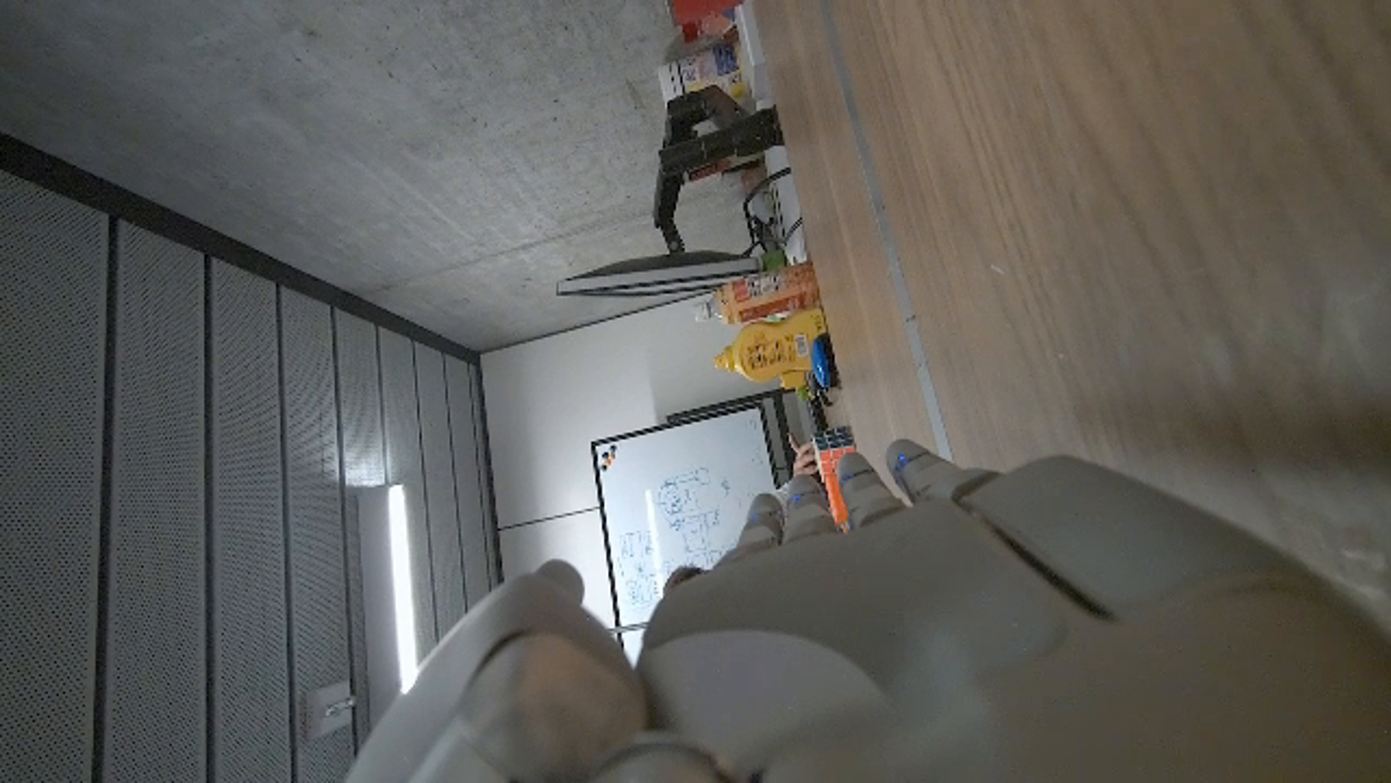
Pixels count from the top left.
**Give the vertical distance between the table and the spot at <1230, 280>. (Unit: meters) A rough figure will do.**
Approx. 0.00 metres.

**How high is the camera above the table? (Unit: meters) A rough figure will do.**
Approx. 0.09 metres.

